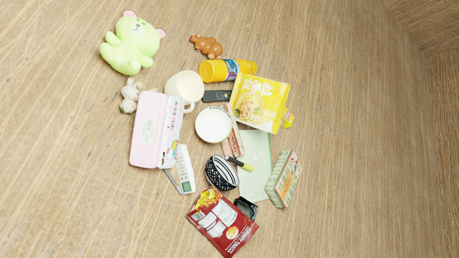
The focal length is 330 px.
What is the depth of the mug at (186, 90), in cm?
98.1
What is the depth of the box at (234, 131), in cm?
108.4
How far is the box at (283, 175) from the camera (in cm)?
121.9
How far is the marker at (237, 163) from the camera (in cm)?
107.7
